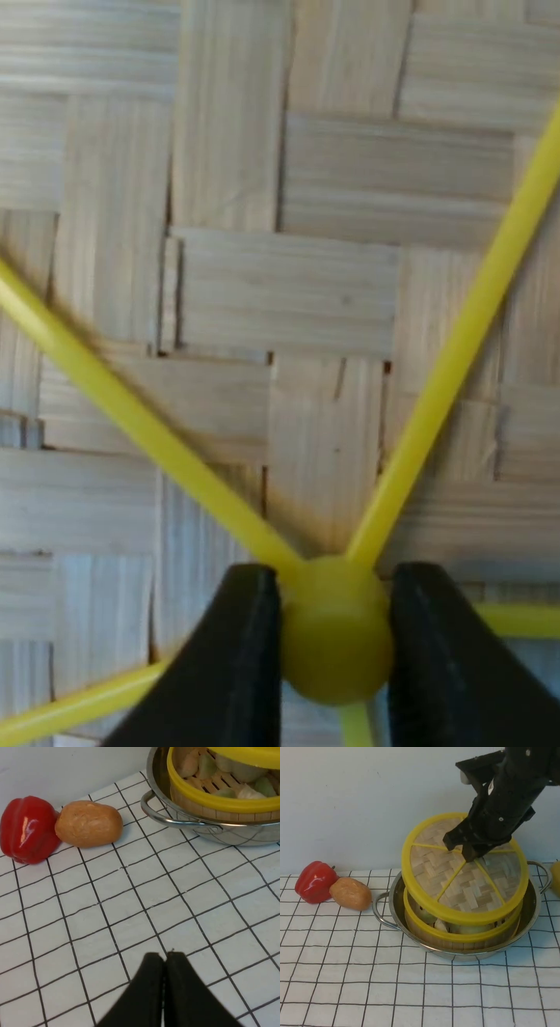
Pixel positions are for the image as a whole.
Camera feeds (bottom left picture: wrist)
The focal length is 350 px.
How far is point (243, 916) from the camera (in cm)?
39.3
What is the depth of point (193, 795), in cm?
42.1
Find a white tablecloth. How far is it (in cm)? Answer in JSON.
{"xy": [216, 903], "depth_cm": 41.0}
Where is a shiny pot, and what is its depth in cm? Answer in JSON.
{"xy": [256, 830], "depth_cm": 39.7}
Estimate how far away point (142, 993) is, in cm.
8.7
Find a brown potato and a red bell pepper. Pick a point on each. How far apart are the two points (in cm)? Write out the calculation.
Brown potato: pixel (88, 824), depth ≈ 45.7 cm
Red bell pepper: pixel (26, 828), depth ≈ 46.2 cm
Gap across the image ≈ 8.2 cm
Depth gap = 46.2 - 45.7 = 0.5 cm
Distance = √(gap across the image² + depth gap²) = √(8.2² + 0.5²) = 8.2 cm
